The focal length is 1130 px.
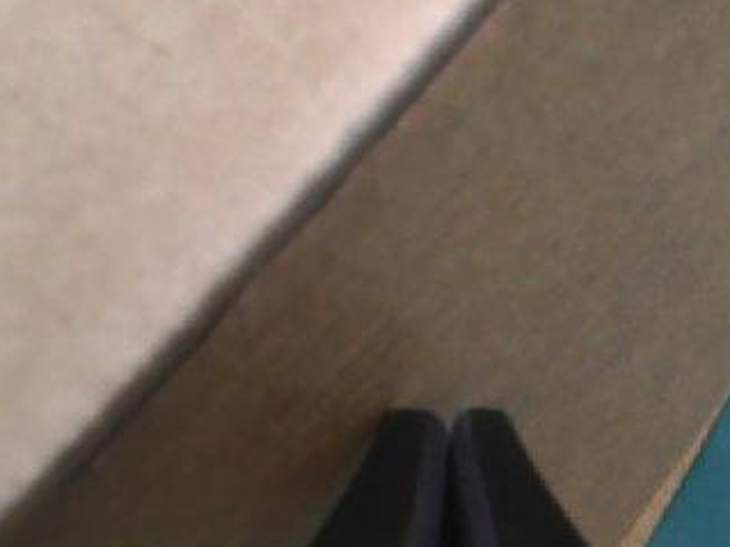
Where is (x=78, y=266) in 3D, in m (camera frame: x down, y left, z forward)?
(-0.001, 0.022, 0.091)

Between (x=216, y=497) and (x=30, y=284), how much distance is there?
2.7 centimetres

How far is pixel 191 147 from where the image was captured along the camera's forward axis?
0.091 meters

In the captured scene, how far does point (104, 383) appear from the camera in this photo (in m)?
0.088

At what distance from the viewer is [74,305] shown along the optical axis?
0.090 m

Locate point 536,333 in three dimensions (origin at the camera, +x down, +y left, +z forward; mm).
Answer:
(7, -21, 139)

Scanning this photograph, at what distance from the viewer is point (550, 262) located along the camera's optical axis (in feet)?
0.426

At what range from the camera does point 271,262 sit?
0.090m

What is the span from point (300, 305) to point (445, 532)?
27 mm

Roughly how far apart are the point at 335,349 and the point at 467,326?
0.023m

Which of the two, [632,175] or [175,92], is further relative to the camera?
[632,175]

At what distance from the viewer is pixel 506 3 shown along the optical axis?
91 millimetres

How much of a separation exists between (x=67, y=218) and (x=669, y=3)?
2.50 inches

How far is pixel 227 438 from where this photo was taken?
101 millimetres

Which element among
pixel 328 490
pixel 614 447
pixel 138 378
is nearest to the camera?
pixel 138 378

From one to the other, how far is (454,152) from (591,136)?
1.00 inches

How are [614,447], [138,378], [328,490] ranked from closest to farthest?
1. [138,378]
2. [328,490]
3. [614,447]

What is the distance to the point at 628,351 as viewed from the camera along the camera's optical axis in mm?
172

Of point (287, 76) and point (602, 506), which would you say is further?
point (602, 506)

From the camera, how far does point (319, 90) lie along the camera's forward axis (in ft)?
0.293

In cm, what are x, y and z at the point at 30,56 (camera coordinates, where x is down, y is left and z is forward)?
(-1.9, 2.8, 9.7)

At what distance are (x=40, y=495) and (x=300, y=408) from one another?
27mm
